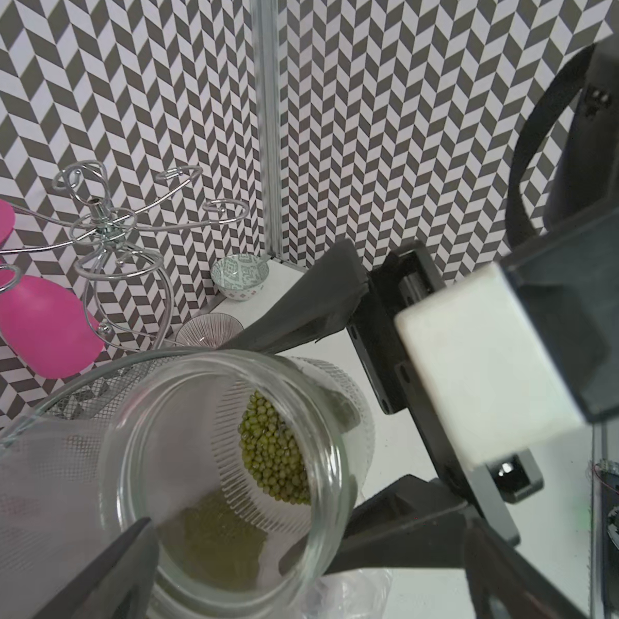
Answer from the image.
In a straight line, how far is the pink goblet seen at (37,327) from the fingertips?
35.0 centimeters
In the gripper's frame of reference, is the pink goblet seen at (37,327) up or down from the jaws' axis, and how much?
6.4 centimeters down
